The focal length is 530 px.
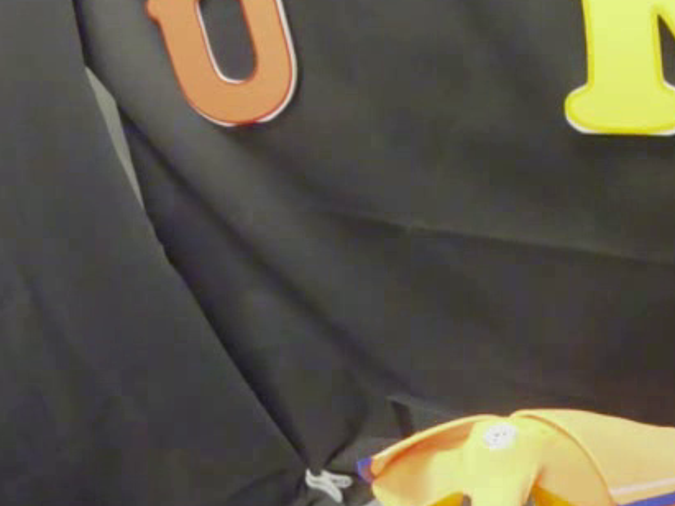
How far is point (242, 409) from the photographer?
120.4cm

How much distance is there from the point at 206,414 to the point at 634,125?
110.3 centimetres

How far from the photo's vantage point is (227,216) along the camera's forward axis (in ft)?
3.25

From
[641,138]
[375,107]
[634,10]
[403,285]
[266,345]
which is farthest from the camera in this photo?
[266,345]

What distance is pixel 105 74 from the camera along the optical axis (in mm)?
968

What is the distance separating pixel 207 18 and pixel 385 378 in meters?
0.85

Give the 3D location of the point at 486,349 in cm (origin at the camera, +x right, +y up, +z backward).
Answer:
(22.9, -17.2, -78.7)

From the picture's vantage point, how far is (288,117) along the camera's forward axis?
0.77m

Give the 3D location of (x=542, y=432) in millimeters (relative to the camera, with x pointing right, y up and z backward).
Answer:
(55, -58, -132)

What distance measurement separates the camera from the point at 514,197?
1.925ft

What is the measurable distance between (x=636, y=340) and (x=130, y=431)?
1046 millimetres

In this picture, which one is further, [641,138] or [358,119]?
[358,119]

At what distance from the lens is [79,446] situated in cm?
99.5

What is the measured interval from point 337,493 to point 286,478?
0.15 metres

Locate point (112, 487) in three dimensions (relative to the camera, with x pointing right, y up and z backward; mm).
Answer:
(-582, -588, -1045)

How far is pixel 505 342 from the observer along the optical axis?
751mm

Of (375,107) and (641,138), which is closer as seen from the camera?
(641,138)

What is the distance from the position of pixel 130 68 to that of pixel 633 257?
3.189ft

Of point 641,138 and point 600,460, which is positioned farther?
point 641,138

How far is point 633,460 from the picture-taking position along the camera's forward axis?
0.383 ft

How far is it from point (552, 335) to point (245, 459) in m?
0.91

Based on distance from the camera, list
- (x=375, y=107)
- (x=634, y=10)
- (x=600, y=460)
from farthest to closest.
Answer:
(x=375, y=107) > (x=634, y=10) > (x=600, y=460)

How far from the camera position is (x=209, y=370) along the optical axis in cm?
115.1
